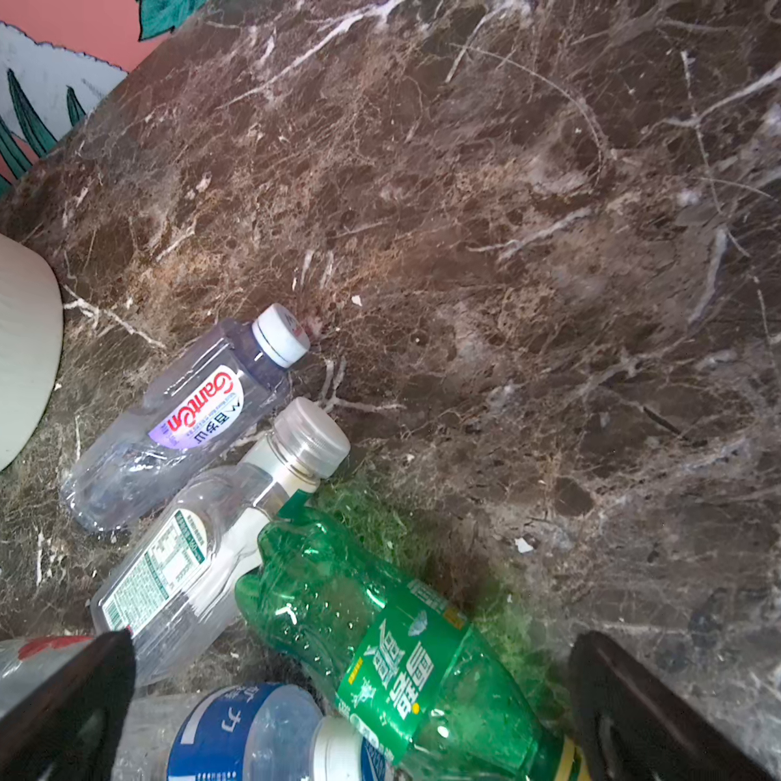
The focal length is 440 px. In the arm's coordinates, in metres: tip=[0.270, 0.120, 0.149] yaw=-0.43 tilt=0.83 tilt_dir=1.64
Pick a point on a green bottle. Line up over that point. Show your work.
Green bottle: pixel (371, 629)
Going straight down, the gripper lands at: (475, 576)
Gap right in the image: about -0.029 m
Gap up in the image: about -0.014 m
Image right, in the arm's axes = (cos(yaw), sin(yaw)) = (cos(-0.43), sin(-0.43)) = (0.909, -0.417)
Image up, in the arm's axes = (-sin(yaw), cos(yaw)) = (0.417, 0.909)
Move = gap right * image right + gap up * image up = -0.029 * (0.909, -0.417) + (-0.014) * (0.417, 0.909) = (-0.032, -0.001) m
New position = tip + move = (0.270, 0.120) + (-0.032, -0.001) = (0.238, 0.119) m
Length of the move = sqrt((-0.032)^2 + (-0.001)^2) = 0.032 m
Lined up to begin with (within 0.02 m)? 0.032 >= 0.02, so no
